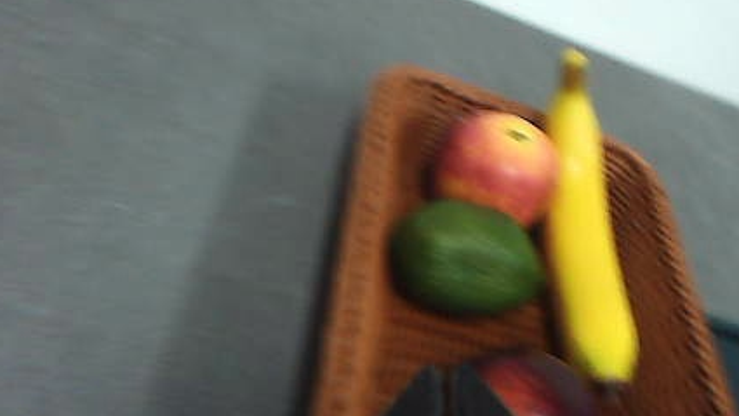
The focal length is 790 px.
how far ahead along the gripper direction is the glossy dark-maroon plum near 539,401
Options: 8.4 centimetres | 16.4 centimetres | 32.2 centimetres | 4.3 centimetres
16.4 centimetres
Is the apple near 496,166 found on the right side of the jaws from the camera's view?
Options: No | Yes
Yes
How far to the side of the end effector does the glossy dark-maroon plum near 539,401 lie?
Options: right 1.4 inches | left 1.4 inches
right 1.4 inches
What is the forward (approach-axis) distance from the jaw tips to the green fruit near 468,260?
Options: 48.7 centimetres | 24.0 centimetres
24.0 centimetres
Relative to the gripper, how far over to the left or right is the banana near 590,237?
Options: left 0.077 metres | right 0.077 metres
right 0.077 metres
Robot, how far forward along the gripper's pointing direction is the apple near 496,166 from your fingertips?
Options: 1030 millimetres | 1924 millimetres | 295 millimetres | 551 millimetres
295 millimetres
